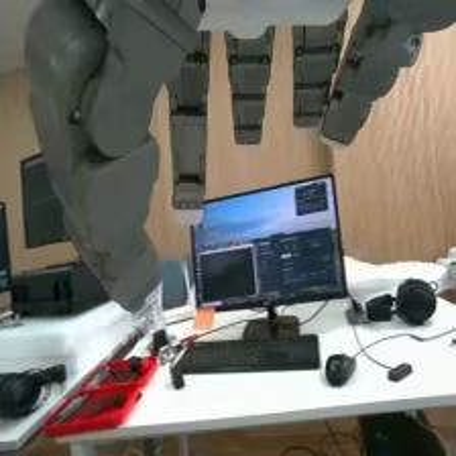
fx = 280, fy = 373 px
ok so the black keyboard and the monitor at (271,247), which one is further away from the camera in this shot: The monitor.
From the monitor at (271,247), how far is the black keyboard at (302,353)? 30.9 cm.
